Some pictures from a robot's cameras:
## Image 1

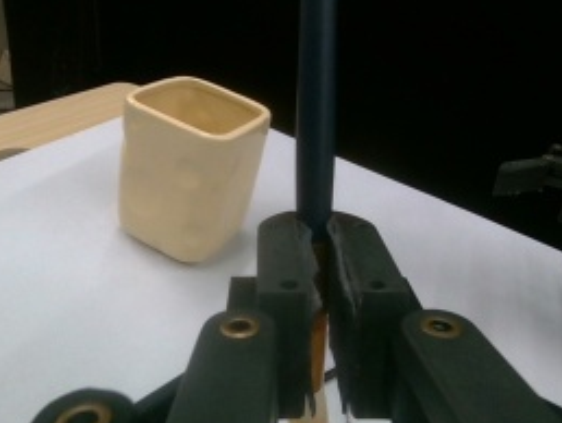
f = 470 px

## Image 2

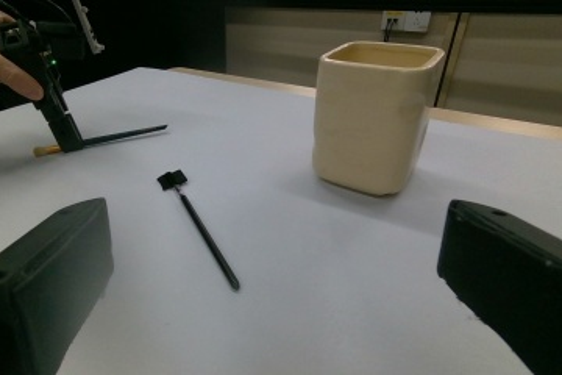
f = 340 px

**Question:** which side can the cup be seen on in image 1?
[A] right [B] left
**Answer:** [B]

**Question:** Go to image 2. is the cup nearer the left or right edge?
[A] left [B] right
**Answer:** [B]

